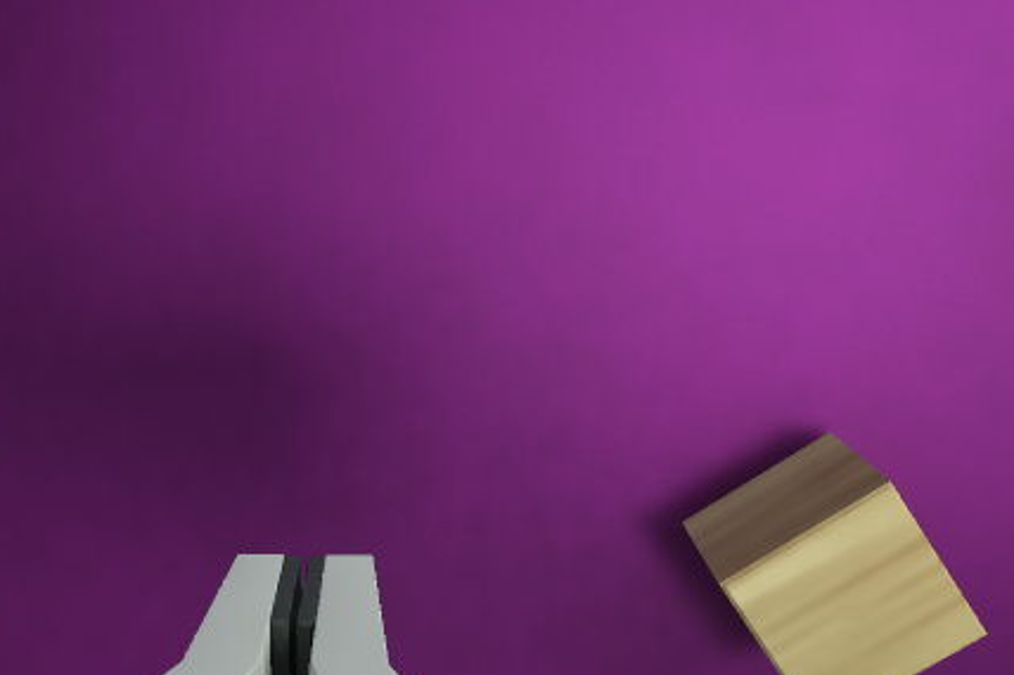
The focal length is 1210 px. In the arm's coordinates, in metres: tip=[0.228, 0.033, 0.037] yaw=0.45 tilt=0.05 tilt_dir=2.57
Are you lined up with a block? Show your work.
Block: at (832, 579)
Spot straight below the gripper: (362, 410)
Offset right in the image ≈ 0.083 m
Offset up in the image ≈ -0.021 m
Image right, in the arm's axes = (cos(yaw), sin(yaw)) = (cos(0.45), sin(0.45)) = (0.900, 0.435)
Image up, in the arm's axes = (-sin(yaw), cos(yaw)) = (-0.435, 0.900)
Move = offset right * image right + offset up * image up = 0.083 * (0.900, 0.435) + (-0.021) * (-0.435, 0.900) = (0.084, 0.017) m
New position = tip + move = (0.228, 0.033) + (0.084, 0.017) = (0.312, 0.050) m
Length of the move = sqrt(0.084^2 + 0.017^2) = 0.086 m
Lined up (within 0.02 m)? 0.086 >= 0.02, so no
